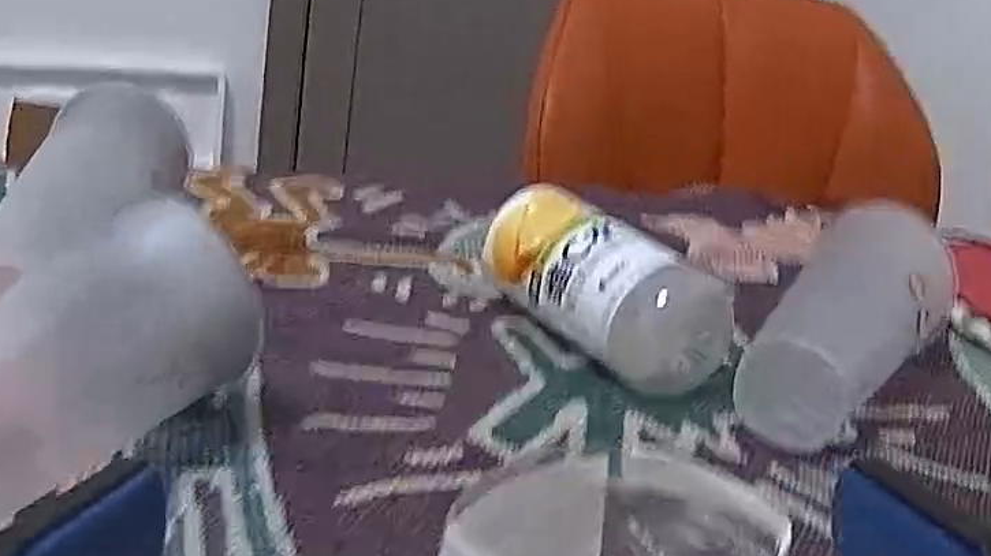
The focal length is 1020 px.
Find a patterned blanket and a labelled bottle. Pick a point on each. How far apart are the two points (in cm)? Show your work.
Patterned blanket: at (397, 383), depth ≈ 44.2 cm
Labelled bottle: at (655, 321), depth ≈ 44.5 cm
Offset in the image plane ≈ 11.7 cm
Depth offset = 44.5 − 44.2 = 0.3 cm
Total distance = √(offset in the image plane² + depth offset²) = √(11.7² + 0.3²) = 11.7 cm
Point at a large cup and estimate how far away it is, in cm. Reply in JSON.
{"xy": [875, 290], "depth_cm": 45.8}
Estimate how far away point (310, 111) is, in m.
1.865
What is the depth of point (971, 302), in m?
0.663
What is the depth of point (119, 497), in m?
0.118
